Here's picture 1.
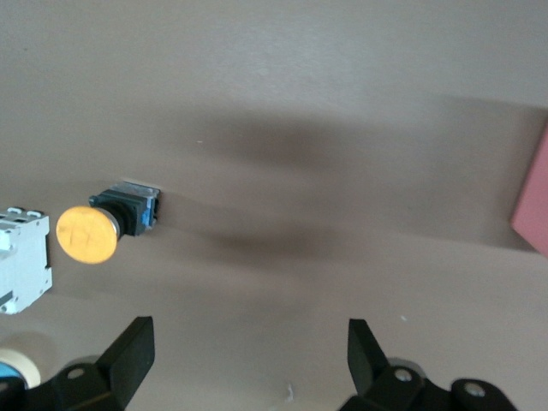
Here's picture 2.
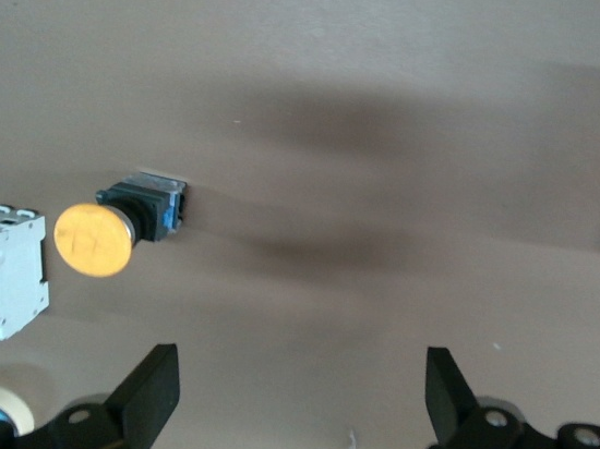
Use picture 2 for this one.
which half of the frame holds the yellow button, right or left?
Left.

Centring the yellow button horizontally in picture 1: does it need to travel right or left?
Right.

